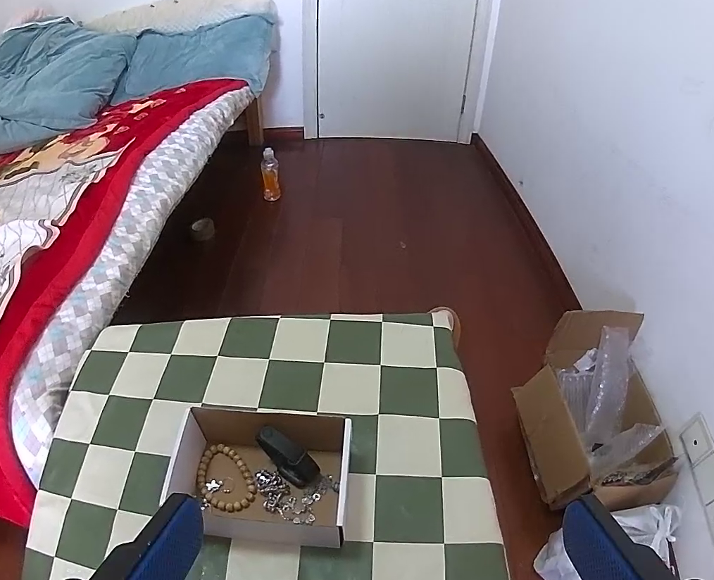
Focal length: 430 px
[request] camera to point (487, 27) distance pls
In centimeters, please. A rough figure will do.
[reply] 190 centimeters
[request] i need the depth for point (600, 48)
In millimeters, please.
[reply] 1012 millimeters
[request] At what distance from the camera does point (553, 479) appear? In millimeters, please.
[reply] 755 millimeters
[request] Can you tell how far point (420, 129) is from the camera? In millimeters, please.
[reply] 2331 millimeters
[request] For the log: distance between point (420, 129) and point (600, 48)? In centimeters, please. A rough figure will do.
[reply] 138 centimeters
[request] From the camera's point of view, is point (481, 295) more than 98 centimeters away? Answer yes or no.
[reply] yes
